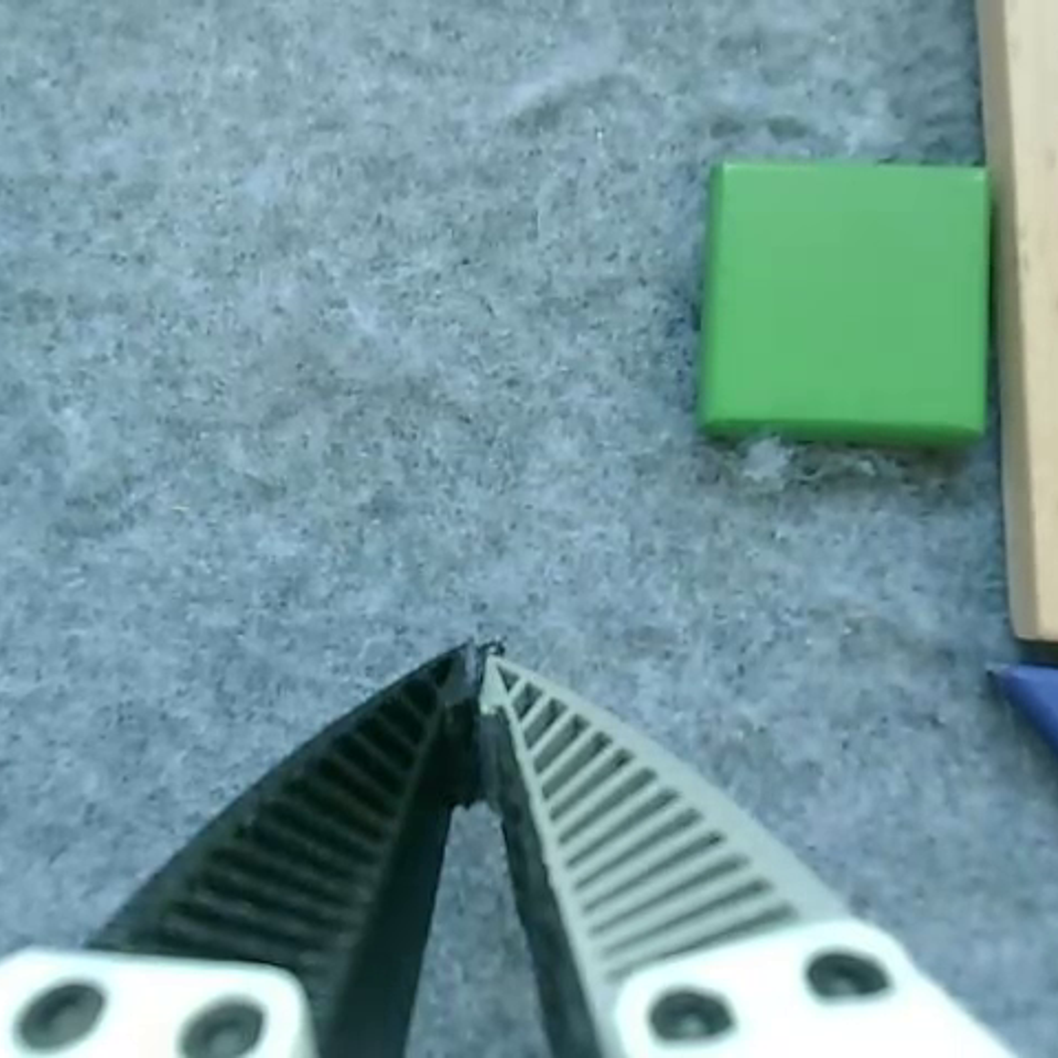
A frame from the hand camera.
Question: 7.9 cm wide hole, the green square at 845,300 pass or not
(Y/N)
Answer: Y

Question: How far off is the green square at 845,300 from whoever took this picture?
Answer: It's roughly 12.4 cm from the lens.

